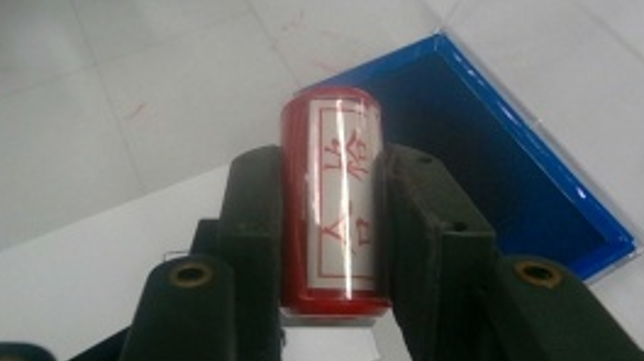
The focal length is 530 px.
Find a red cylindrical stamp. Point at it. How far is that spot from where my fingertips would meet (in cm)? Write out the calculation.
Where the fingertips would meet: at (326, 191), depth ≈ 11.2 cm
Red cylindrical stamp: at (332, 281), depth ≈ 8.8 cm
Forward = object depth - fingertip depth = 8.8 - 11.2 = -2.4 cm
Right of the fingertips ≈ -0.1 cm
Down from the fingertips ≈ 1.4 cm
Total distance = sqrt(forward^2 + right^2 + down^2) = sqrt((-2.4)^2 + (-0.1)^2 + 1.4^2) = 2.8 cm
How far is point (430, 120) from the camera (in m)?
0.243
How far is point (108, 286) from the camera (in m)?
0.218
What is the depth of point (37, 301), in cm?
21.5
